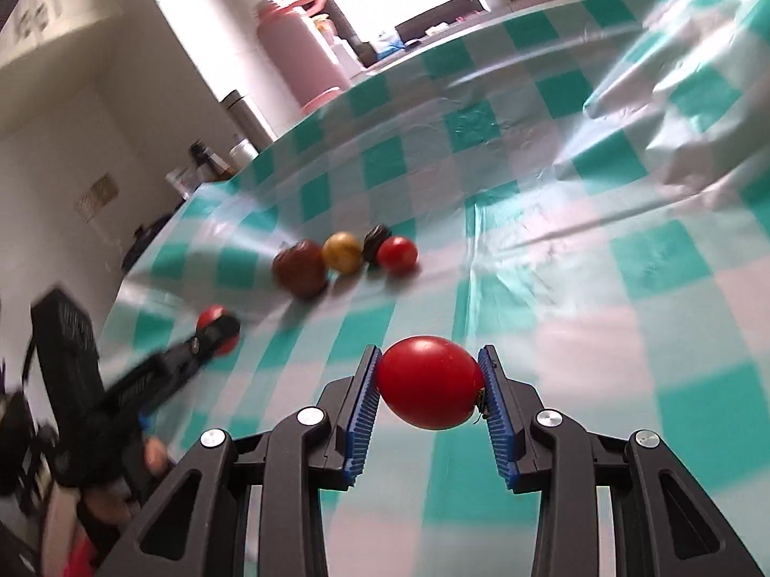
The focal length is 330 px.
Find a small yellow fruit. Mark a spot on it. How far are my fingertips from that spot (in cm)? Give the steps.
Where the fingertips would meet: pixel (433, 364), depth: about 12.9 cm
Small yellow fruit: pixel (343, 250), depth: about 33.1 cm
Ahead = object depth - fingertip depth = 33.1 - 12.9 = 20.2 cm
Right of the fingertips: about -9.1 cm
Down from the fingertips: about -6.0 cm
Distance = sqrt(ahead^2 + right^2 + down^2) = sqrt(20.2^2 + (-9.1)^2 + (-6.0)^2) = 23.0 cm
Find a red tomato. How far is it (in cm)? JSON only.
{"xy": [429, 381], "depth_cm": 9.9}
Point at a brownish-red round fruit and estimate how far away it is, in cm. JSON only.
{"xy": [298, 268], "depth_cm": 32.9}
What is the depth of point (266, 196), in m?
0.476
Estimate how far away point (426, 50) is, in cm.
35.7
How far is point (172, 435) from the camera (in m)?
0.285
